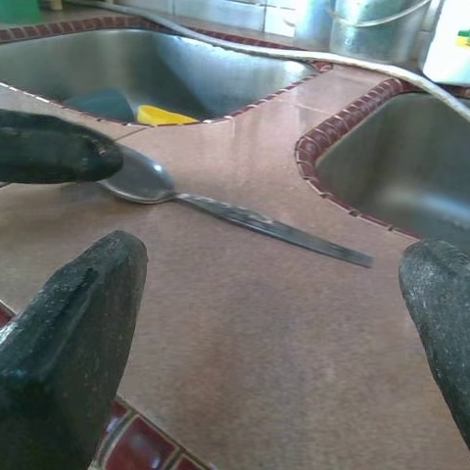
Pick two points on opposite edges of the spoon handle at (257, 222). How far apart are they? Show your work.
True span ≈ 11.0 cm
Opposite edges: (177, 195), (372, 262)
Apparent span = √((372 - 177)² + (262 - 195)²) = 206 px
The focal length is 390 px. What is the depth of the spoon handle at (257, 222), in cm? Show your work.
Distance from the camera = focal length × true span / apparent span = 390 × 11.0 / 206 = 20.8 cm
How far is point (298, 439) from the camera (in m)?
0.12
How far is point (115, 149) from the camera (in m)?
0.19
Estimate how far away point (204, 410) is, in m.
0.12
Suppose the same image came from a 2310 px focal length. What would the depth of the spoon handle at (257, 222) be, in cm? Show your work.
Distance from the camera = focal length × true span / apparent span = 2310 × 11.0 / 206 = 123.3 cm
